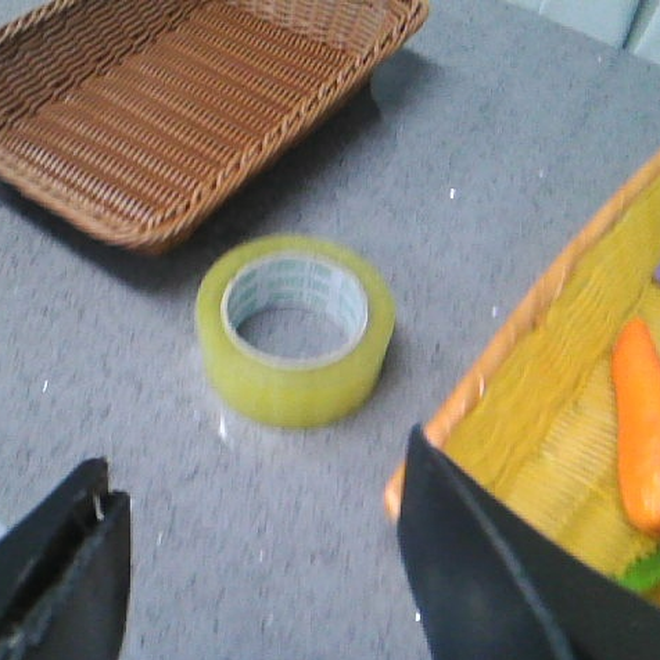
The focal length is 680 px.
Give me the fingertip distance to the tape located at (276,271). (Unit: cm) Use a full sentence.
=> Distance from the claw tips to the tape located at (276,271) is estimated at 30.3 cm.
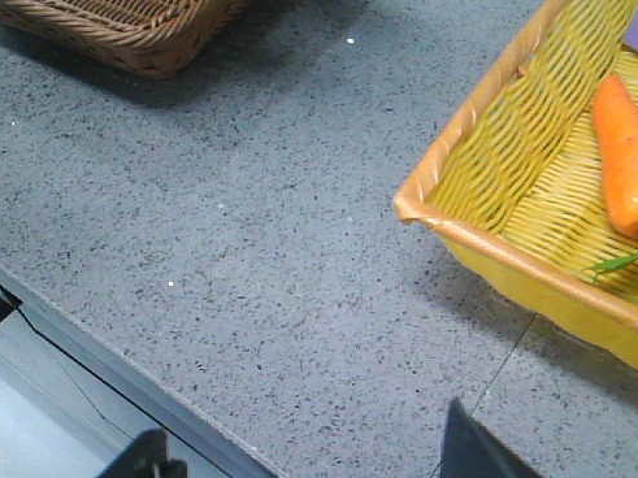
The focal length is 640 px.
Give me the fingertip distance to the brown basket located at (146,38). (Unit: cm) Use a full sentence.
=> Distance from the claw tips to the brown basket located at (146,38) is estimated at 34.1 cm.
